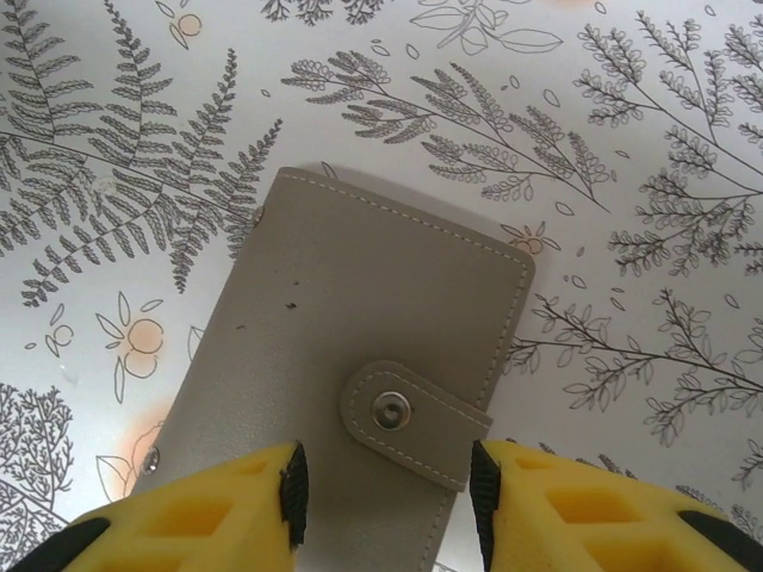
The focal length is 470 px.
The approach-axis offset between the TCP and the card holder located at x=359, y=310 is 1.6 in.
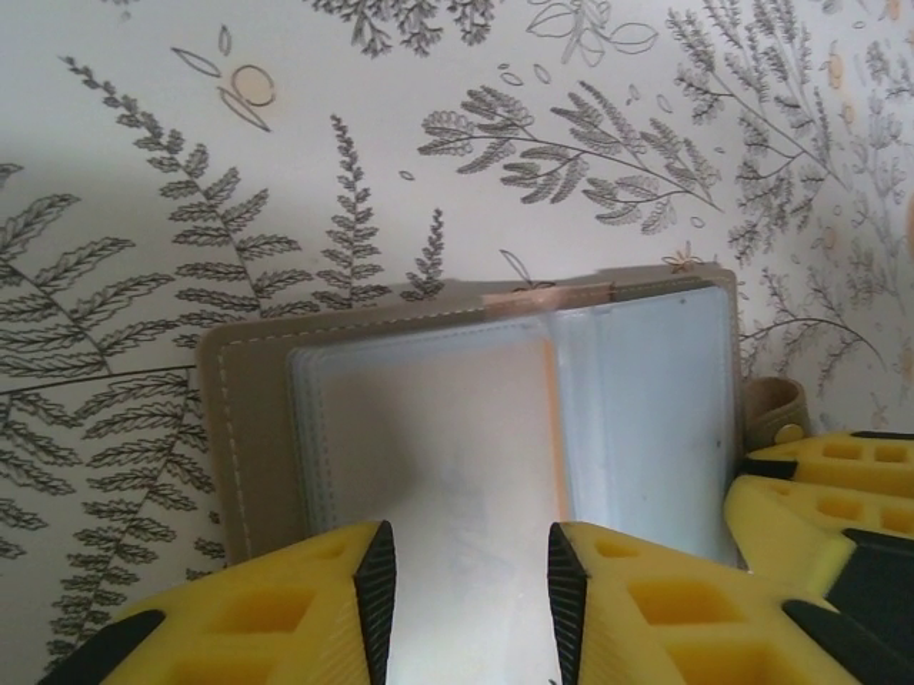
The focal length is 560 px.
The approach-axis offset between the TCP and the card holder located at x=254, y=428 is 0.5 in.
